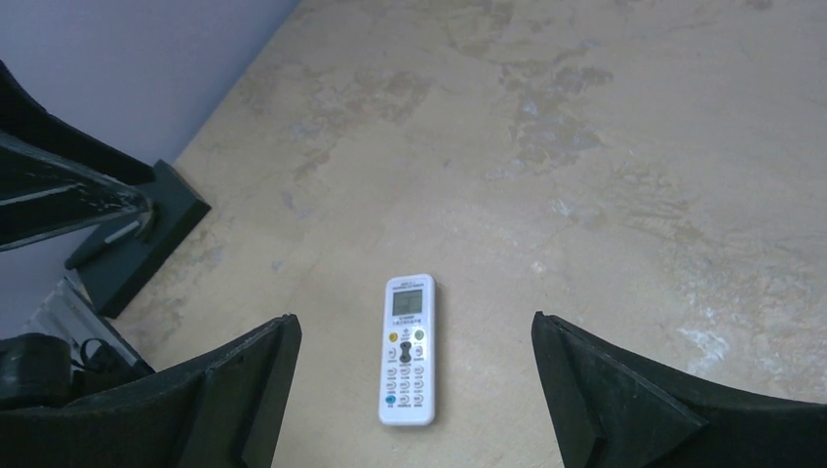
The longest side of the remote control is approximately 13 centimeters.
